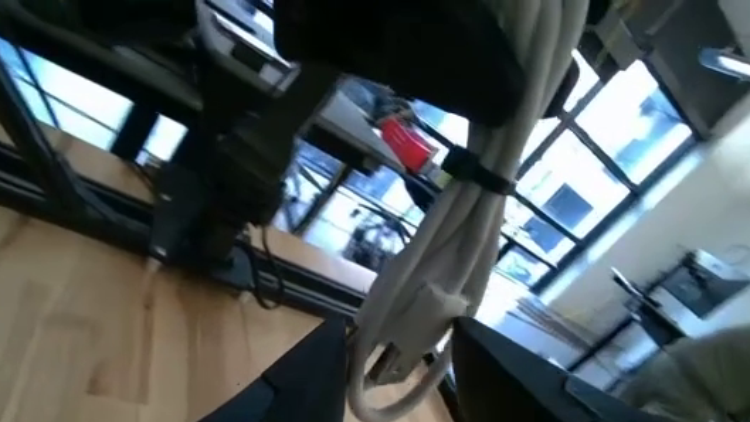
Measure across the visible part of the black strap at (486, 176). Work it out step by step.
Real span ≈ 1.5 cm
Endpoints: (447, 157), (510, 188)
Apparent span = √((510 - 447)² + (188 - 157)²) = 70 px
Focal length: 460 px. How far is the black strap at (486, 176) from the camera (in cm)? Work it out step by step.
Depth = focal length · real span / apparent span = 460 · 1.5 / 70 = 9.9 cm
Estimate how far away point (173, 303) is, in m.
0.46
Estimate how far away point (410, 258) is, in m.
0.10
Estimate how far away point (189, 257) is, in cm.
49.5
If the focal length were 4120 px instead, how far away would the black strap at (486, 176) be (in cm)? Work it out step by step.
Depth = focal length · real span / apparent span = 4120 · 1.5 / 70 = 88.3 cm
